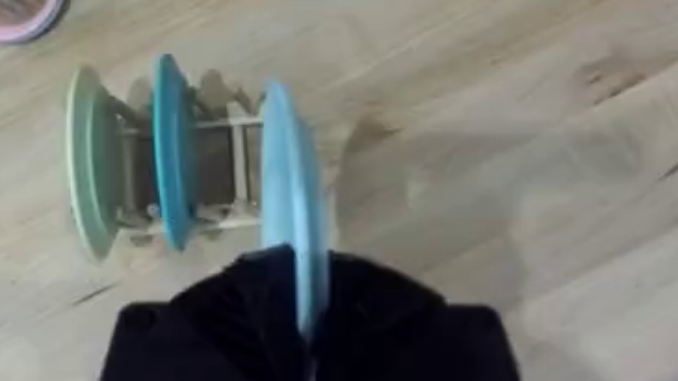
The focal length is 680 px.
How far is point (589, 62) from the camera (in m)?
0.442
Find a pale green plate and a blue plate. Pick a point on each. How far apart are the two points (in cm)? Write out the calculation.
Pale green plate: at (90, 160), depth: about 35.9 cm
Blue plate: at (169, 151), depth: about 34.7 cm
Offset in the image plane: about 4.5 cm
Depth offset = 35.9 - 34.7 = 1.2 cm
Distance = sqrt(offset in the image plane^2 + depth offset^2) = sqrt(4.5^2 + 1.2^2) = 4.7 cm
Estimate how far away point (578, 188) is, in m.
0.436
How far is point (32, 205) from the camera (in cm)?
47.5
